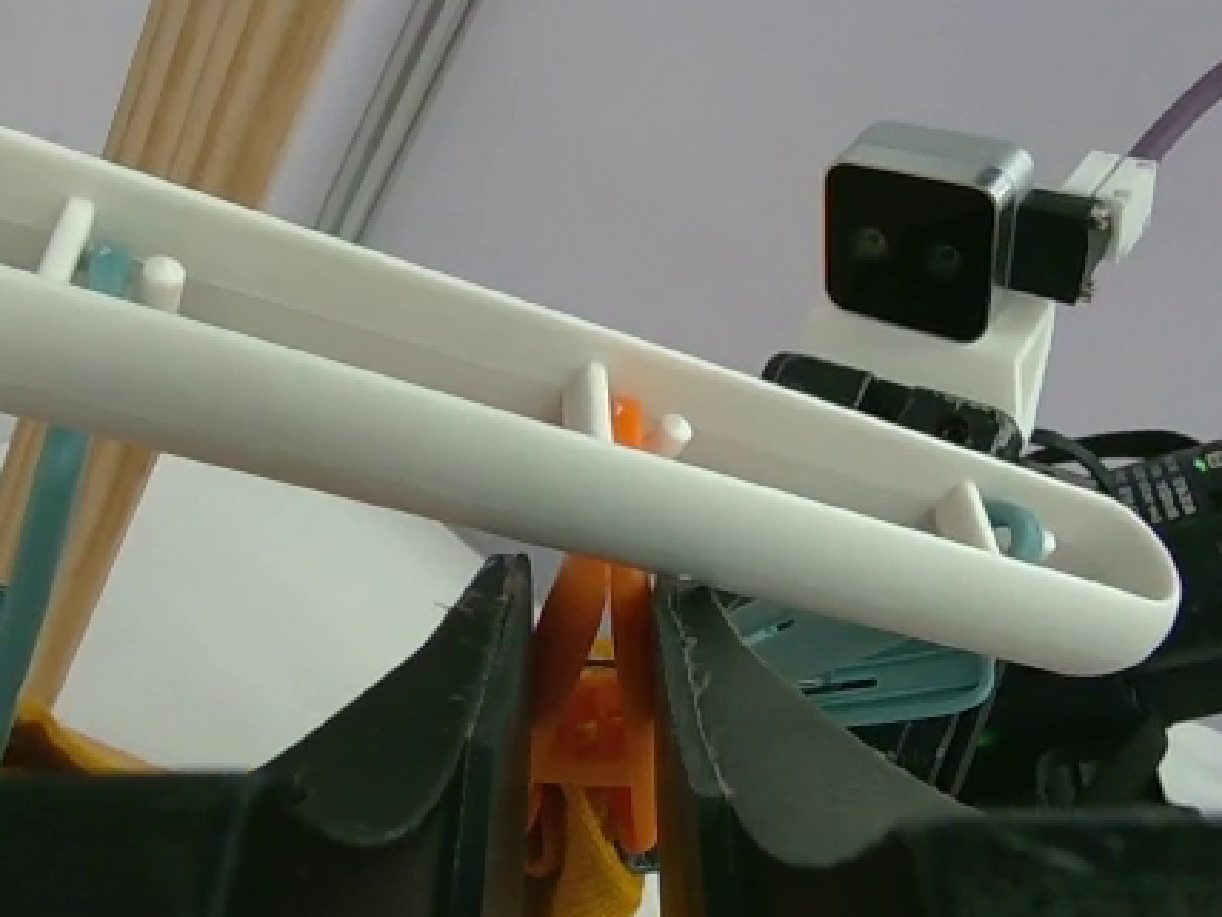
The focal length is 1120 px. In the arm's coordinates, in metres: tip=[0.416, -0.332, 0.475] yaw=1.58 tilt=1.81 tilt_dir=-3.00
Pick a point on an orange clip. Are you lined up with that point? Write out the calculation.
Orange clip: at (583, 741)
Going straight down, the gripper lands at: (589, 585)
Gap right in the picture ≈ 0.004 m
Gap up in the picture ≈ -0.018 m
Picture right, in the arm's axes = (cos(yaw), sin(yaw)) = (cos(1.58), sin(1.58)) = (-0.009, 1.000)
Picture up, in the arm's axes = (-sin(yaw), cos(yaw)) = (-1.000, -0.009)
Move = gap right · picture right + gap up · picture up = 0.004 · (-0.009, 1.000) + (-0.018) · (-1.000, -0.009) = (0.018, 0.004) m
Target = tip + move = (0.416, -0.332) + (0.018, 0.004) = (0.434, -0.328) m
Length of the move = √(0.018² + 0.004²) = 0.018 m
Lined up (within 0.02 m)? 0.018 < 0.02, so yes
